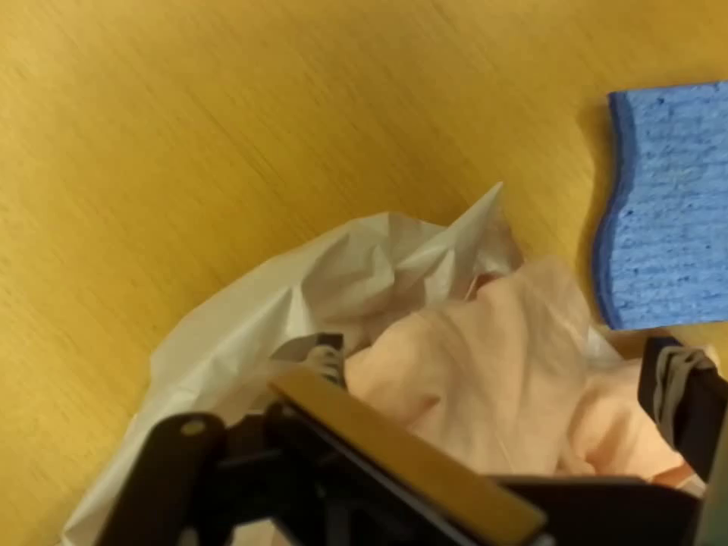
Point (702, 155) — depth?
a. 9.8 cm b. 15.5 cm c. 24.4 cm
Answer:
c.
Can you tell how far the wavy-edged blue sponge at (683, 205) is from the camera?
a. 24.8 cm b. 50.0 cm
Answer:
a.
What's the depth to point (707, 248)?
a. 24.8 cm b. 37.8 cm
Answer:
a.
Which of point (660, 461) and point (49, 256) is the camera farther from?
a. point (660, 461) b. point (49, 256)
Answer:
b.
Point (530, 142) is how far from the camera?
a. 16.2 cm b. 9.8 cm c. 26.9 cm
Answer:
c.
